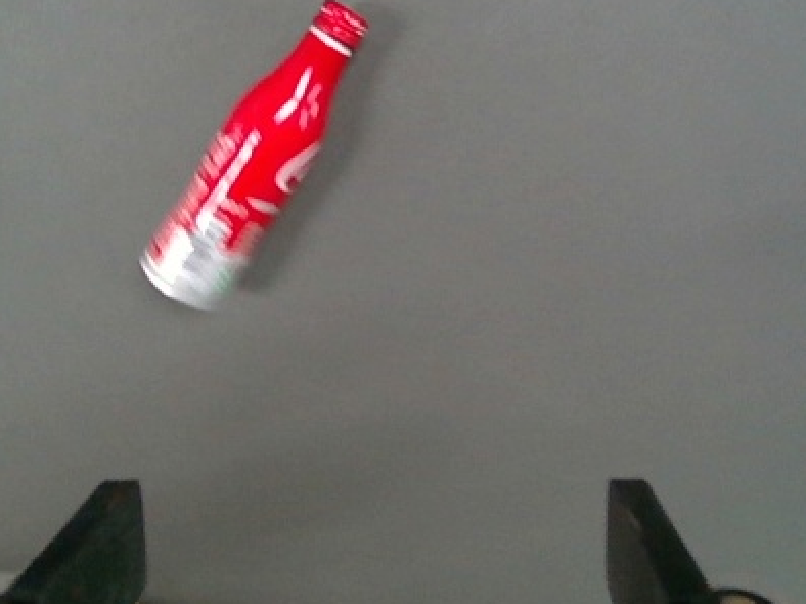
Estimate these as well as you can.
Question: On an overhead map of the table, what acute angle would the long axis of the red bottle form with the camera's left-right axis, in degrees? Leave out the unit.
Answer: 55

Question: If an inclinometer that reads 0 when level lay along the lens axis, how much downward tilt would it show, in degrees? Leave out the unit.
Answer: 73

